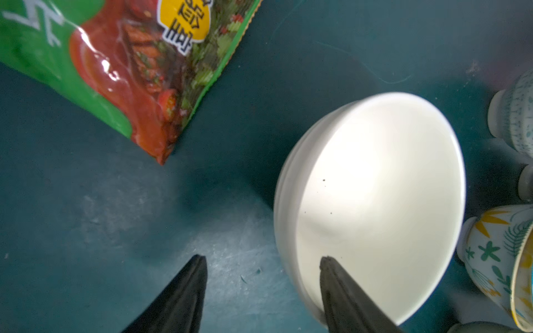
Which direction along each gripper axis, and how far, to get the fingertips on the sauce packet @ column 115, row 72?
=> Left 6.0cm / up 8.4cm / forward 2.0cm.
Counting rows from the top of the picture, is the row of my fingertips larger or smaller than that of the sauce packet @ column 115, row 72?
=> Larger.
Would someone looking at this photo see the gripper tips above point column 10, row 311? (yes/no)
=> Yes.
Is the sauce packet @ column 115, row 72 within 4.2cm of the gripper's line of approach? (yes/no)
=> No.
